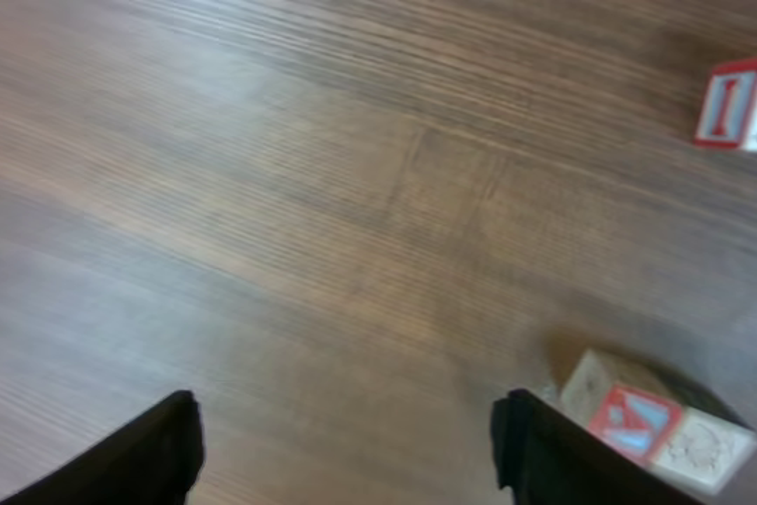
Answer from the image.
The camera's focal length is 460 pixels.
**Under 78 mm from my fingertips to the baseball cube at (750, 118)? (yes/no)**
No

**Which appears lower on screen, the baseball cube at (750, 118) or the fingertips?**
The fingertips

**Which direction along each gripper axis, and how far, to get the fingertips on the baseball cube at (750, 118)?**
Right by 133 mm; up by 46 mm; forward by 84 mm

